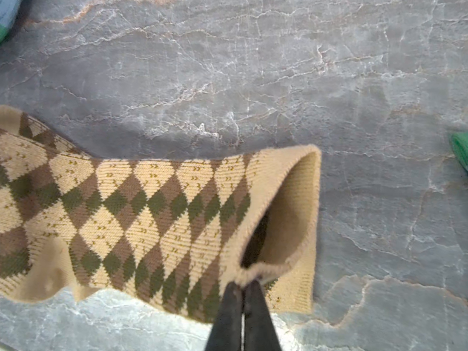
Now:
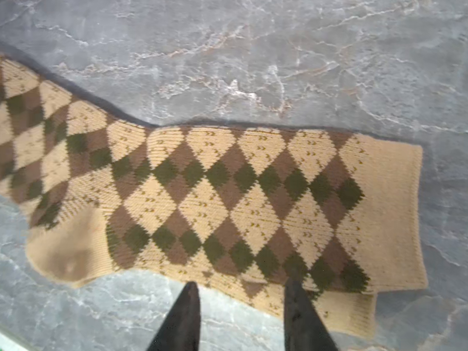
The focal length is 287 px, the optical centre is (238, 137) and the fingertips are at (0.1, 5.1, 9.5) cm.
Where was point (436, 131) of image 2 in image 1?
[345, 154]
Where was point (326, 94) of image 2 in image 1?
[268, 131]
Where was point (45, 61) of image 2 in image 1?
[50, 113]
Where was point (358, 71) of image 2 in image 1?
[290, 114]
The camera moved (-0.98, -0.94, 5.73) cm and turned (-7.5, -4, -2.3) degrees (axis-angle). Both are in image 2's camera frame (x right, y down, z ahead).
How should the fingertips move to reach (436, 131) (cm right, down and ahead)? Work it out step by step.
In image 1: (345, 154)
Lens distortion: small
Without the rotation = (345, 154) rotated by (7.5, 4, 2.3) degrees = (368, 121)
Shift in x = 368 - 436 = -68 px
Pixels from centre = 368 - 238 = 130 px
Depth = (focal length * move right - pixels from centre * move ahead) / shift = (287 * (-0.98) - 130 * 5.73) / (-68) = (-281.26 - 744.9) / (-68) = -1026.16 / (-68) = 15.1 cm
Right of the camera = (x - centre x) * depth / focal length = (436 - 238) * 15.1 / 287 = 10.4 cm
Down from the camera = (y - centre y) * depth / focal length = (131 - 137) * 15.1 / 287 = -0.3 cm
From the fingertips = (right, down, depth) - fingertips = (10.4, -0.3, 15.1) - (0.1, 5.1, 9.5) = (10.3, -5.4, 5.6) cm
Between the fingers? no
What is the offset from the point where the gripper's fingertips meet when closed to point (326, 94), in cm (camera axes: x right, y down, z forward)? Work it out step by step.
In image 1: (268, 131)
Lens distortion: small
Without the rotation = (268, 131) rotated by (7.5, 4, 2.3) degrees = (290, 94)
Shift in x = 290 - 326 = -36 px
Pixels from centre = 290 - 238 = 52 px
Depth = (focal length * move right - pixels from centre * move ahead) / shift = (287 * (-0.98) - 52 * 5.73) / (-36) = (-281.26 - 297.96) / (-36) = -579.22 / (-36) = 16.1 cm
Right of the camera = (x - centre x) * depth / focal length = (326 - 238) * 16.1 / 287 = 4.9 cm
Down from the camera = (y - centre y) * depth / focal length = (94 - 137) * 16.1 / 287 = -2.4 cm
From the fingertips = (right, down, depth) - fingertips = (4.9, -2.4, 16.1) - (0.1, 5.1, 9.5) = (4.8, -7.5, 6.6) cm
Between the fingers? no
